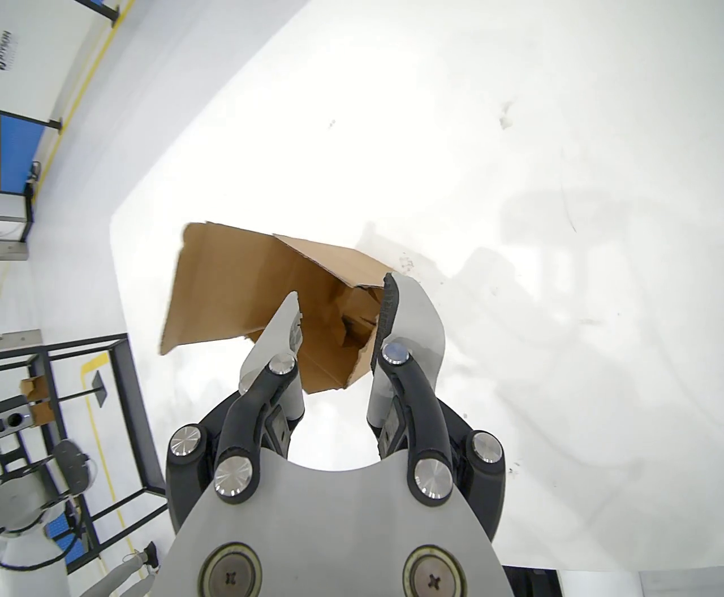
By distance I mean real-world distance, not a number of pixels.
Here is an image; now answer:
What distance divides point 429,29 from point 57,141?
10.803 ft

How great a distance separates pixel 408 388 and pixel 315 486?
3.4cm

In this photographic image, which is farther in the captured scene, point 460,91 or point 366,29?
point 366,29

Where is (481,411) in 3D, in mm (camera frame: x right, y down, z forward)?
(118, 109, 236)

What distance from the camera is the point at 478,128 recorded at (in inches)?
8.83

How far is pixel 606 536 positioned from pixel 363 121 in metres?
0.426

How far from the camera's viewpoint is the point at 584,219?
7.54 inches

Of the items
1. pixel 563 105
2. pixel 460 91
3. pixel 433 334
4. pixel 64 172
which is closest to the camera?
pixel 433 334

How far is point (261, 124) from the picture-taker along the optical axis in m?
0.352

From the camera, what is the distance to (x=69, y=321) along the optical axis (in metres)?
2.058

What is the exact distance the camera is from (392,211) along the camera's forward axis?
269mm

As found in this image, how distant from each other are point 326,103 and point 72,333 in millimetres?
2769

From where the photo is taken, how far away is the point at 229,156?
0.386m

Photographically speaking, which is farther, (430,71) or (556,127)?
(430,71)

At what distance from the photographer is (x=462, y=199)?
0.235 m

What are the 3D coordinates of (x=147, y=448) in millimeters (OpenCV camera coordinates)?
(-894, 721, 1209)

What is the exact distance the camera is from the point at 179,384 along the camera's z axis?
1.566ft

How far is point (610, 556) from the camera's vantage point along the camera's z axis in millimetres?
185

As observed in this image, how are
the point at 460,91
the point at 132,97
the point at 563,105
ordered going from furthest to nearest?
the point at 132,97 → the point at 460,91 → the point at 563,105

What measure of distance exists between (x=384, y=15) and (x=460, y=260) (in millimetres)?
257

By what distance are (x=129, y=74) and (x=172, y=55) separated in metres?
0.439

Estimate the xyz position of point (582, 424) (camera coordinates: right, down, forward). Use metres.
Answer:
(0.182, 0.105, 0.197)
